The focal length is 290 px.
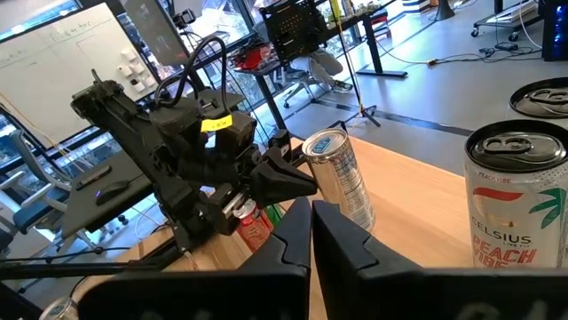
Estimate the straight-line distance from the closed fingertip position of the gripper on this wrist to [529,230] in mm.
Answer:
159

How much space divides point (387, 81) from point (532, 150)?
3180 mm

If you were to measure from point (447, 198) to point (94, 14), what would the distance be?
3.266 m

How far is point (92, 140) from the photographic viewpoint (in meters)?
2.835

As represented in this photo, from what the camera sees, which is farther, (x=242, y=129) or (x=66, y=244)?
(x=66, y=244)

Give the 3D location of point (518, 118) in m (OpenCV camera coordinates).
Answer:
(0.158, -0.028, 0.196)

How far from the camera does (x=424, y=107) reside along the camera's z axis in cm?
241.5

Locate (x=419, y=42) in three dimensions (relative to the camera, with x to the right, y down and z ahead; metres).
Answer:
(1.632, -1.476, 3.601)

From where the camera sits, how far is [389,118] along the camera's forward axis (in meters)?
2.464

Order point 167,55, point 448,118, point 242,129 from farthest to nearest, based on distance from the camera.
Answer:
point 448,118 > point 167,55 > point 242,129

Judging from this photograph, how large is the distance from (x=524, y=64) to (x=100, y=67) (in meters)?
3.722

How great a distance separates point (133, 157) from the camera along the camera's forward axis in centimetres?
59.3

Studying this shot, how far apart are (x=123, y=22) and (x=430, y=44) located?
3331 millimetres

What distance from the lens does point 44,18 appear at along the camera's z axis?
99.53 inches

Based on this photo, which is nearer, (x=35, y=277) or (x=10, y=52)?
(x=35, y=277)

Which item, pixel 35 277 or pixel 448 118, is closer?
pixel 35 277

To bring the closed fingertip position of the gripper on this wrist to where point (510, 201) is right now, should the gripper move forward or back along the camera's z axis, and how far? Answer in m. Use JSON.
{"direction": "forward", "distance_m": 0.064}

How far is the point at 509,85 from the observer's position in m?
2.173

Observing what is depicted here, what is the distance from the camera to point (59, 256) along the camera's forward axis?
8.192 feet

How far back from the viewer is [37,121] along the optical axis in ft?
8.430

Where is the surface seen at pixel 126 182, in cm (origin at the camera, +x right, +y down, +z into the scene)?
(-59.1, 8.3, 103.6)

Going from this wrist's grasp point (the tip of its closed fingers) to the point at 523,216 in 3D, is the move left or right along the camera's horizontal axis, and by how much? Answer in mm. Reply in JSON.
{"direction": "right", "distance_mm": 133}

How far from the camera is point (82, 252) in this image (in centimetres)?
251.5

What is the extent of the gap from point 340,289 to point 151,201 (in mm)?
3163

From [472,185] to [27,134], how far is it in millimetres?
3427

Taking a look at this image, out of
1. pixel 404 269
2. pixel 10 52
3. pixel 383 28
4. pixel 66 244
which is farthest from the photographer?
pixel 383 28

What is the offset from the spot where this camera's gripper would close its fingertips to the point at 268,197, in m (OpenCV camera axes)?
(-0.037, 0.030, 0.258)
